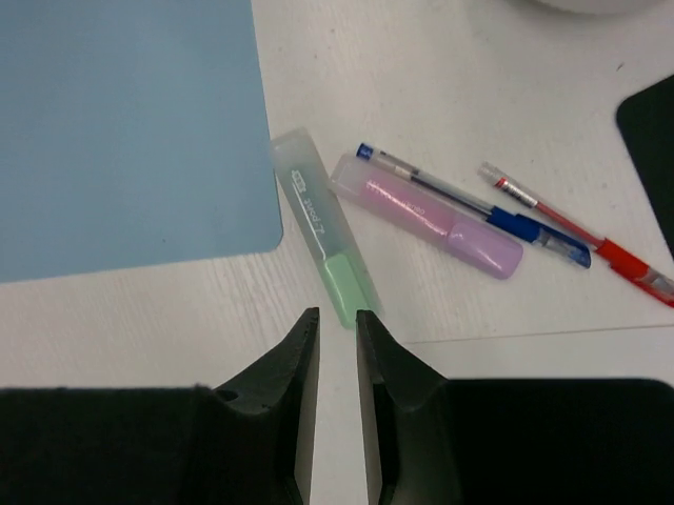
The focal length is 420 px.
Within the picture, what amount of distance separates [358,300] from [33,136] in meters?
0.218

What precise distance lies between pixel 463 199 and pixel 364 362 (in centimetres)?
16.3

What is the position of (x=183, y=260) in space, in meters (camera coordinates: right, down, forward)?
(-0.097, 0.003, 0.253)

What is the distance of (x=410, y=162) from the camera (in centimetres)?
24.0

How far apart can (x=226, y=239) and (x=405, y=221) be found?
10.7cm

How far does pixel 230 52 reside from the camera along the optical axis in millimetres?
235

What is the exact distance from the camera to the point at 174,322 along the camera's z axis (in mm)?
259

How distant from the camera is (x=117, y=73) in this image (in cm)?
23.9

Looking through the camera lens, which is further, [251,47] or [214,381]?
[214,381]

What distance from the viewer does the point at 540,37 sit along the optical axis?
0.228 metres

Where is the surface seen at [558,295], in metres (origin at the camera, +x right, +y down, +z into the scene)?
(0.130, 0.024, 0.247)

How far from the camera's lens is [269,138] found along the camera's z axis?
24.1 cm

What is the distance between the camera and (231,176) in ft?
0.802

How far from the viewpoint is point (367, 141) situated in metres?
0.239

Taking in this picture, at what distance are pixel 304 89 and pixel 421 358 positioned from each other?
174 mm

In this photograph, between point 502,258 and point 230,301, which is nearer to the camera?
point 502,258

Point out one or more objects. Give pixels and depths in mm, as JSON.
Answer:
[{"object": "green highlighter", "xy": [321, 237], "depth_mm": 234}, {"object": "pink highlighter", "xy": [427, 214], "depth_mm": 230}]
